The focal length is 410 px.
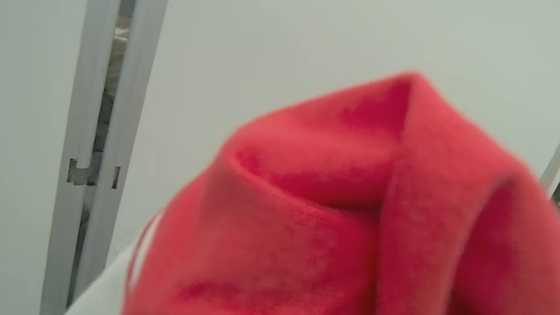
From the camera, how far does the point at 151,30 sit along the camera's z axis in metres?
0.557

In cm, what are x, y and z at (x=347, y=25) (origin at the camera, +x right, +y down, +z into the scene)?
(10.3, -19.8, 63.7)

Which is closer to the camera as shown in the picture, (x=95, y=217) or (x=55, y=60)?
(x=55, y=60)

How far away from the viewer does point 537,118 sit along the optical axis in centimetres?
86.2

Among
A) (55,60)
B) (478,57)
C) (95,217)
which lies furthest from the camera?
(478,57)

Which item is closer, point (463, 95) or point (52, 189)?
point (52, 189)

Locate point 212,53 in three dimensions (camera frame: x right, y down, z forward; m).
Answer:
(-0.090, -0.141, 0.591)

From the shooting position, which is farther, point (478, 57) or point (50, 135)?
point (478, 57)

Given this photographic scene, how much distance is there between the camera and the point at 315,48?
25.01 inches

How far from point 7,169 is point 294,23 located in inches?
17.22

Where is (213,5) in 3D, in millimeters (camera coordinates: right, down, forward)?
(-84, -196, 567)

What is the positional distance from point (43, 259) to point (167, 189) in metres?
0.212

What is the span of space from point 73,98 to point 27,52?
0.231 ft

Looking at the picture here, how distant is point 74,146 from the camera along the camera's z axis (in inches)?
23.17

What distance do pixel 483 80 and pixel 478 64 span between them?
0.037m

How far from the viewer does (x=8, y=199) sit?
583 millimetres

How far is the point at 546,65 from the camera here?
2.676 ft

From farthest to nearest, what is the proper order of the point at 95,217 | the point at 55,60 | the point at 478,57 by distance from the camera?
the point at 478,57, the point at 95,217, the point at 55,60

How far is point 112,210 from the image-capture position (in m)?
0.639

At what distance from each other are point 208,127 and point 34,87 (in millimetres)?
219

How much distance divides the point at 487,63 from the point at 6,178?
802 millimetres

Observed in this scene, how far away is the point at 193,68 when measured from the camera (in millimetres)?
590

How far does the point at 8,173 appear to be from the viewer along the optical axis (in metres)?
0.572
